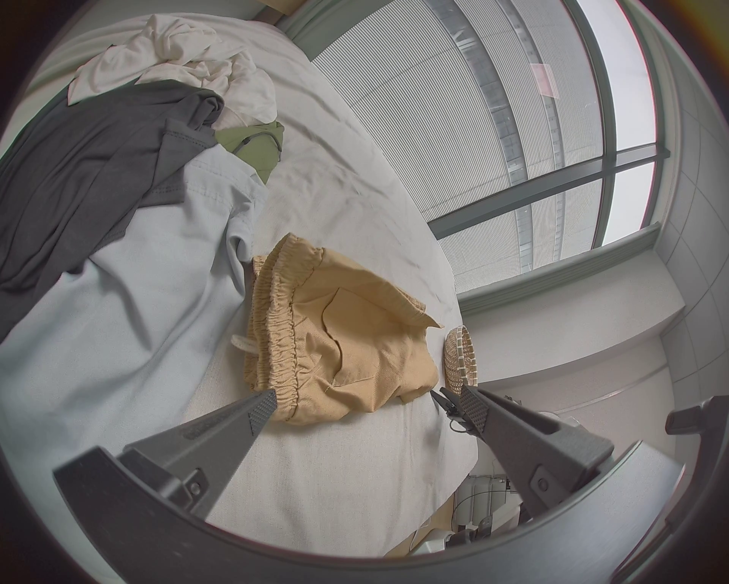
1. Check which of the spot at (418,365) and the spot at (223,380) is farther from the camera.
the spot at (418,365)
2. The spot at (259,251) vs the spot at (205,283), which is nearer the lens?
the spot at (205,283)
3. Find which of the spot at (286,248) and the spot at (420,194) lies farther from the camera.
the spot at (420,194)
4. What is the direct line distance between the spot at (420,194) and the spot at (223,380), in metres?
1.446 m
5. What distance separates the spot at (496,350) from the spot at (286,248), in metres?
2.175 m
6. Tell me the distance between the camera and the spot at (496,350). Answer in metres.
1.708 m
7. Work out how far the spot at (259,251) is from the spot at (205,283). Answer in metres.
0.075 m
